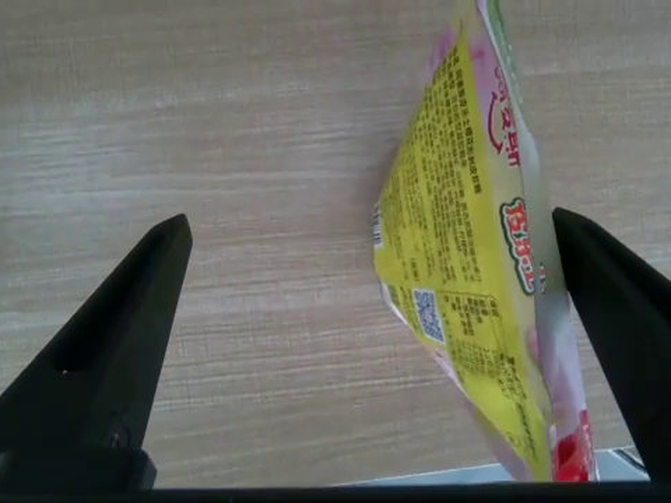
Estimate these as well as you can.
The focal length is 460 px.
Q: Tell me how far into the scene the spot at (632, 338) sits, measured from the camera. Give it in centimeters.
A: Maybe 8.6 cm.
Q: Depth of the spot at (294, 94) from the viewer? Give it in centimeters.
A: 28.3 cm or so.
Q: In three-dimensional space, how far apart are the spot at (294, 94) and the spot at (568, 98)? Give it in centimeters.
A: The distance is about 17.9 cm.
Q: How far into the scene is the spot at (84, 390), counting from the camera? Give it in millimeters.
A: It's about 68 mm away.
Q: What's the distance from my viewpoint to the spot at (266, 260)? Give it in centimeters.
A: Somewhere near 29.1 cm.
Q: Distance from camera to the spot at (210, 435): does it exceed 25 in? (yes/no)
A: No
